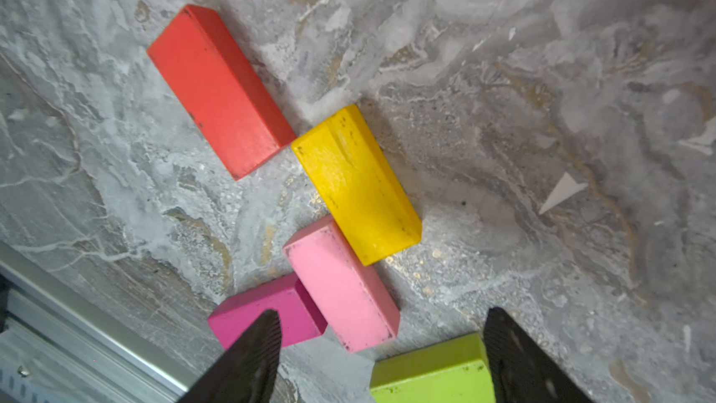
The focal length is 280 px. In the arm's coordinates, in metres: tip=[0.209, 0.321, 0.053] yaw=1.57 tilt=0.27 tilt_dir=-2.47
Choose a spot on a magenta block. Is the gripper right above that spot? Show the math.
Magenta block: pixel (293, 317)
Going straight down, the gripper lands at: (401, 257)
Offset right in the picture: about -0.051 m
Offset up in the picture: about -0.028 m
Picture right, in the arm's axes = (cos(yaw), sin(yaw)) = (cos(1.57), sin(1.57)) = (0.001, 1.000)
Picture up, in the arm's axes = (-sin(yaw), cos(yaw)) = (-1.000, 0.001)
Move = offset right * picture right + offset up * picture up = -0.051 * (0.001, 1.000) + (-0.028) * (-1.000, 0.001) = (0.028, -0.051) m
Goal = tip + move = (0.209, 0.321) + (0.028, -0.051) = (0.237, 0.270) m
Length of the move = sqrt(0.028^2 + (-0.051)^2) = 0.058 m
Lined up (within 0.02 m)? 0.058 >= 0.02, so no
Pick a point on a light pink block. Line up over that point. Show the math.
Light pink block: pixel (342, 283)
Going straight down, the gripper lands at: (401, 257)
Offset right in the picture: about -0.025 m
Offset up in the picture: about -0.007 m
Picture right, in the arm's axes = (cos(yaw), sin(yaw)) = (cos(1.57), sin(1.57)) = (0.001, 1.000)
Picture up, in the arm's axes = (-sin(yaw), cos(yaw)) = (-1.000, 0.001)
Move = offset right * picture right + offset up * picture up = -0.025 * (0.001, 1.000) + (-0.007) * (-1.000, 0.001) = (0.007, -0.025) m
Goal = tip + move = (0.209, 0.321) + (0.007, -0.025) = (0.216, 0.296) m
Length of the move = sqrt(0.007^2 + (-0.025)^2) = 0.026 m
Already lined up (within 0.02 m)? 0.026 >= 0.02, so no
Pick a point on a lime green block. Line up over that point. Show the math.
Lime green block: pixel (434, 380)
Going straight down, the gripper lands at: (401, 257)
Offset right in the picture: about 0.018 m
Offset up in the picture: about -0.052 m
Picture right, in the arm's axes = (cos(yaw), sin(yaw)) = (cos(1.57), sin(1.57)) = (0.001, 1.000)
Picture up, in the arm's axes = (-sin(yaw), cos(yaw)) = (-1.000, 0.001)
Move = offset right * picture right + offset up * picture up = 0.018 * (0.001, 1.000) + (-0.052) * (-1.000, 0.001) = (0.052, 0.018) m
Goal = tip + move = (0.209, 0.321) + (0.052, 0.018) = (0.261, 0.339) m
Length of the move = sqrt(0.052^2 + 0.018^2) = 0.055 m
Already lined up (within 0.02 m)? 0.055 >= 0.02, so no
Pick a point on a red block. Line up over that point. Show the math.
Red block: pixel (219, 92)
Going straight down, the gripper lands at: (401, 257)
Offset right in the picture: about -0.073 m
Offset up in the picture: about 0.071 m
Picture right, in the arm's axes = (cos(yaw), sin(yaw)) = (cos(1.57), sin(1.57)) = (0.001, 1.000)
Picture up, in the arm's axes = (-sin(yaw), cos(yaw)) = (-1.000, 0.001)
Move = offset right * picture right + offset up * picture up = -0.073 * (0.001, 1.000) + 0.071 * (-1.000, 0.001) = (-0.071, -0.073) m
Goal = tip + move = (0.209, 0.321) + (-0.071, -0.073) = (0.138, 0.248) m
Length of the move = sqrt((-0.071)^2 + (-0.073)^2) = 0.102 m
Already lined up (within 0.02 m)? 0.102 >= 0.02, so no
